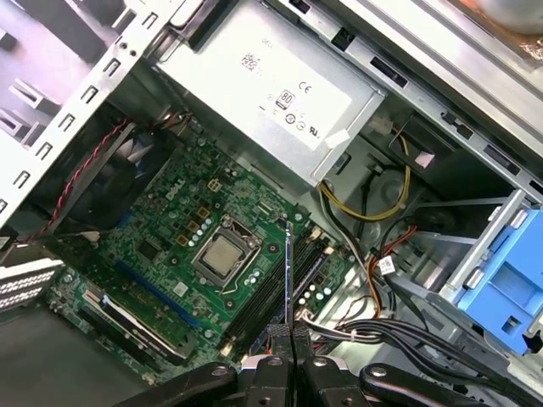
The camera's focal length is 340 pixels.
The actual distance between point (400, 227) and the processor at (221, 253) is close to 19 cm.
The distance from the camera to the processor at (221, 253) is 35 cm.
From the lens, point (400, 227) is about 37 cm away.
